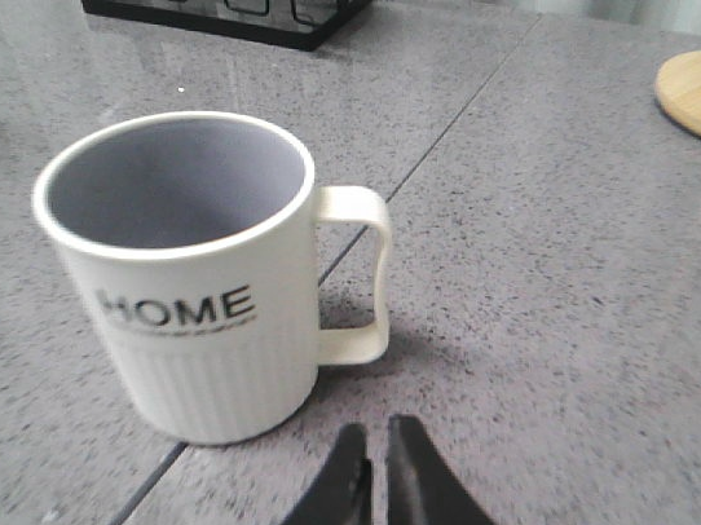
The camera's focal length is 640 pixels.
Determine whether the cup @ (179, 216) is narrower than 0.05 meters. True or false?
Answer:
false
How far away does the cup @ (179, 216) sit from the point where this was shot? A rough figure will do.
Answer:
around 0.24 meters
